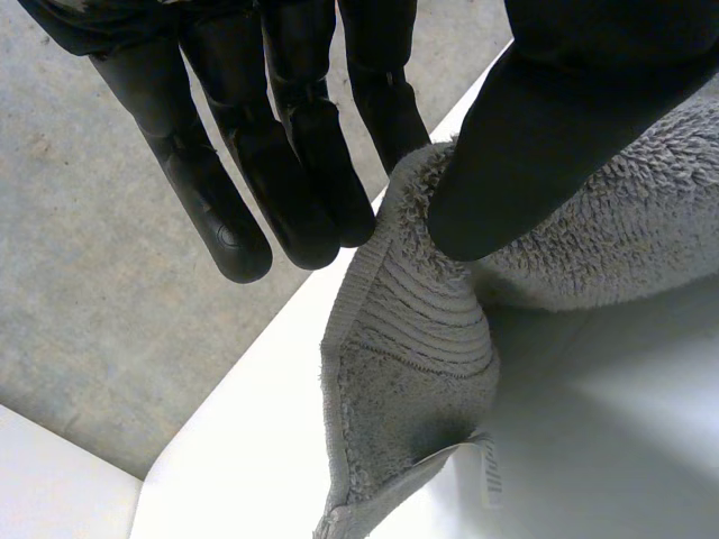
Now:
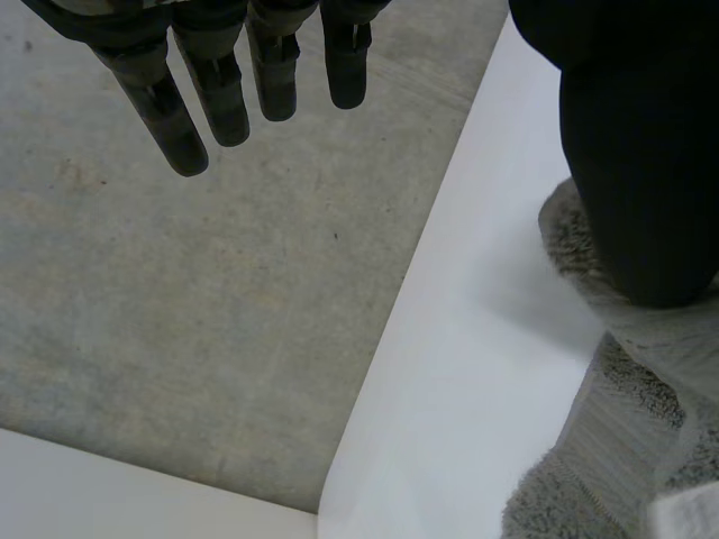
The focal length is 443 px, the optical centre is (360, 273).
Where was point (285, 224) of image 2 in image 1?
[203, 245]
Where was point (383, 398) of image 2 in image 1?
[233, 395]
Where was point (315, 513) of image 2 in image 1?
[141, 480]
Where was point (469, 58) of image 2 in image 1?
[372, 181]
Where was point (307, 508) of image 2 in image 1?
[136, 474]
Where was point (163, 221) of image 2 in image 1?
[105, 210]
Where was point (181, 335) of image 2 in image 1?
[83, 302]
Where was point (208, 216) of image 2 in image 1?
[144, 219]
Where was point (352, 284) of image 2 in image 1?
[237, 306]
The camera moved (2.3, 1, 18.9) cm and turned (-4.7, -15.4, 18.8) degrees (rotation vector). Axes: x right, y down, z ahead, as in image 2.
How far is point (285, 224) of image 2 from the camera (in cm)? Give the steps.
Same point in image 1: (203, 245)
Lens distortion: small
With the camera's turn undone = (203, 245) rotated by (4.7, 15.4, -18.8) degrees = (319, 242)
Parallax in x = 319 - 285 = 34 px
Pixels from centre = 319 - 360 = -41 px
Depth = (focal length × move right - pixels from centre × move ahead) / parallax = (443 × 2.3 - (-41) × 18.9) / 34 = (1018.9 - (-774.9)) / 34 = 1793.8 / 34 = 52.8 cm
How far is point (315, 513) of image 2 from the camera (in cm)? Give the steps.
Same point in image 1: (141, 480)
Lens distortion: small
With the camera's turn undone = (141, 480) rotated by (4.7, 15.4, -18.8) degrees = (340, 460)
Parallax in y = 460 - 513 = -53 px
Pixels from centre = 460 - 273 = 187 px
Depth = (focal length × move down - pixels from centre × move ahead) / parallax = (443 × 1 - 187 × 18.9) / (-53) = (443 - 3534.3) / (-53) = -3091.3 / (-53) = 58.3 cm
